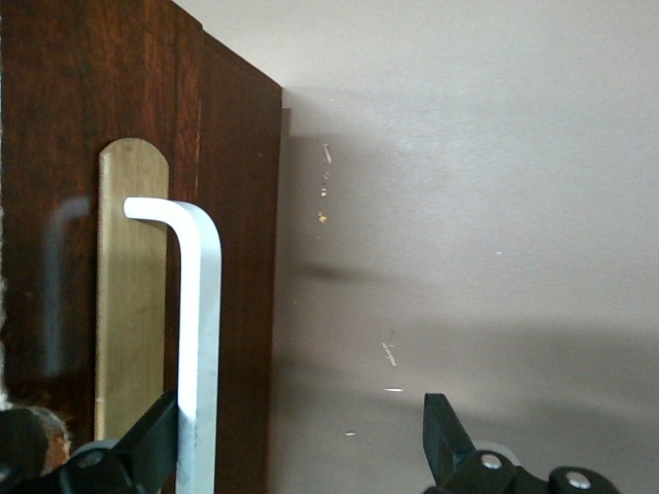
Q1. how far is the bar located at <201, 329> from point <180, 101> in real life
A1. It's about 11.0 centimetres.

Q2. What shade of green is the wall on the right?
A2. The wall isn't green; it is a pale grey.

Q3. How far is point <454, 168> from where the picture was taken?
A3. I'd estimate 24.4 centimetres.

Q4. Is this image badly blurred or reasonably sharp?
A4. Sharp

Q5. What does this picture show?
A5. A pale bent handle on a brass-coloured plate is fixed to dark brown wood beside a scuffed grey wall, with black gripper fingers at the bottom edge.

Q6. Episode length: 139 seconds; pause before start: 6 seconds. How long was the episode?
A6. 139 seconds

